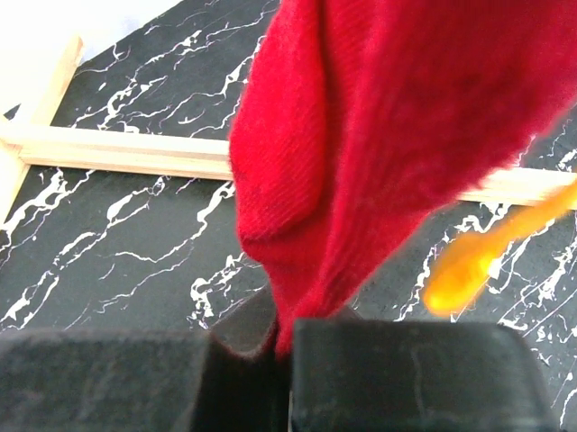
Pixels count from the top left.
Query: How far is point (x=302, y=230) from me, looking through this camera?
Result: It's 3.4 inches away.
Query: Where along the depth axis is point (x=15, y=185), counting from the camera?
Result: Depth: 13.4 inches.
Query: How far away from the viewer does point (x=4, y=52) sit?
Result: It's 14.7 inches away.
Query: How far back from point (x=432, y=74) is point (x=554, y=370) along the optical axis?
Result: About 8.7 inches further away.
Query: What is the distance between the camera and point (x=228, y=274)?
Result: It's about 12.3 inches away.
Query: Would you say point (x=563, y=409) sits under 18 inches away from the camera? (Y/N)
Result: Y.
